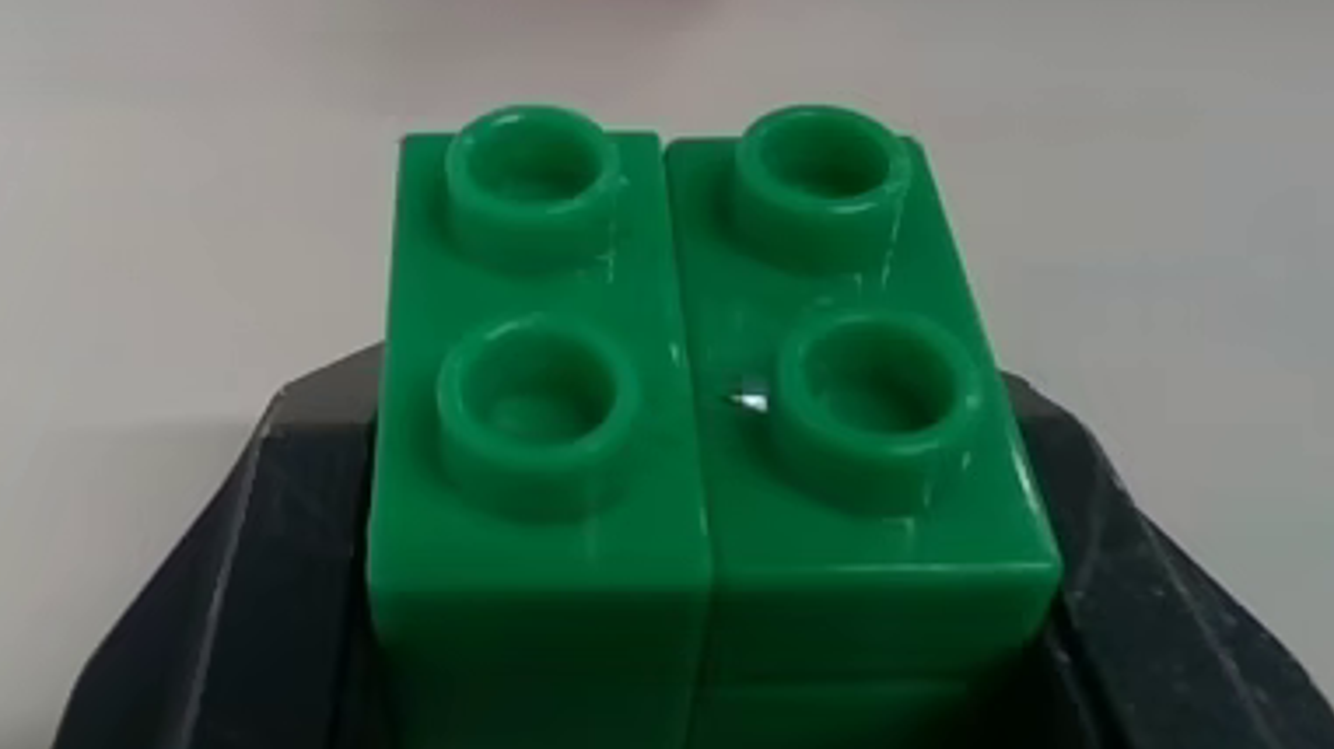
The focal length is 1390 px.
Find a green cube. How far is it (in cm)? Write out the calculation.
Position in the image: (537, 488)
Edges: (379, 441), (695, 441)
Apparent size = 695 - 379 = 316 px
Physical size: about 1.5 cm
Distance from the camera = focal length * physical size / apparent size = 1390 * 1.5 / 316 = 6.6 cm
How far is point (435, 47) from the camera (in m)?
0.15
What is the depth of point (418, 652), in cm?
6.6
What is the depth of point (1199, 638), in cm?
6.6
